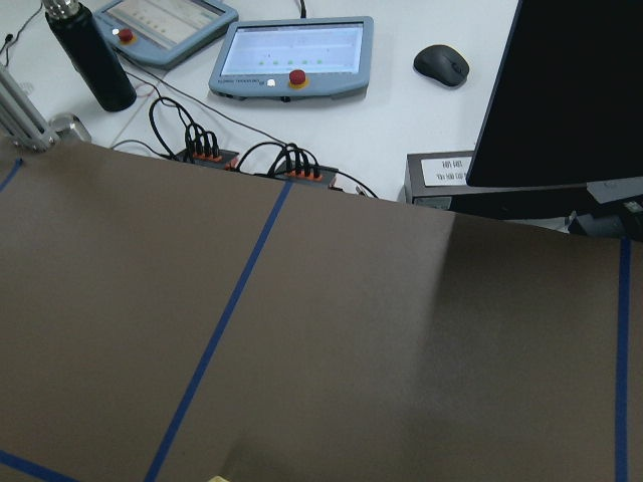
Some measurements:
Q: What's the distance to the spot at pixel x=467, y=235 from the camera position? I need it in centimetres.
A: 54.7 cm
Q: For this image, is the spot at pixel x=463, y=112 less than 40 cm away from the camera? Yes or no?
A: no
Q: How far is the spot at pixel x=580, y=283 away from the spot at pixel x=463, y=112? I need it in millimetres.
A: 403 mm
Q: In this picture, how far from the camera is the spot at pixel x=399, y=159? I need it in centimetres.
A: 75.1 cm
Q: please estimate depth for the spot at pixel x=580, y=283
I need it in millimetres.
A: 502 mm
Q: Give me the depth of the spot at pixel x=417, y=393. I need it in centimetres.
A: 45.4 cm
